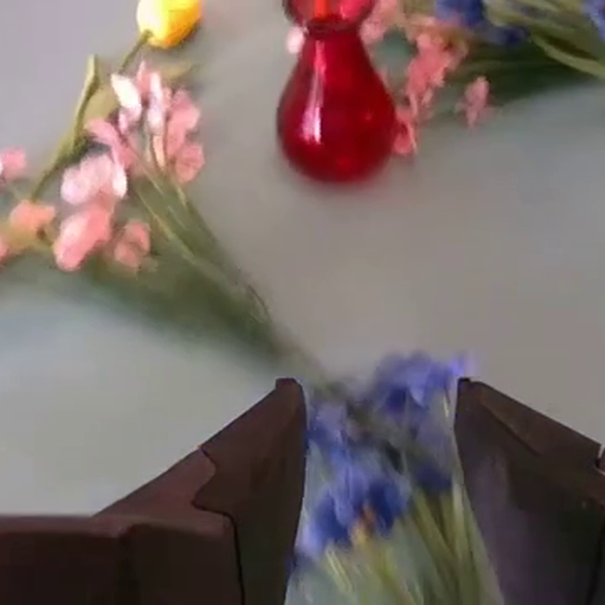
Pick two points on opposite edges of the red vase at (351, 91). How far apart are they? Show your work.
True size ~ 5.5 cm
Opposite edges: (284, 91), (389, 91)
Size in the image = 389 - 284 = 105 px
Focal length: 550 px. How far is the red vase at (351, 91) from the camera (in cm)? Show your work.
Distance = focal length * true size / size in the image = 550 * 5.5 / 105 = 28.8 cm
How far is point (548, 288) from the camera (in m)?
0.29
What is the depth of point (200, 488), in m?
0.06
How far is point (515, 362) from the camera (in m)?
0.27
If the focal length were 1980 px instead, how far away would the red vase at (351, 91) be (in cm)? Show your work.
Distance = focal length * true size / size in the image = 1980 * 5.5 / 105 = 103.7 cm
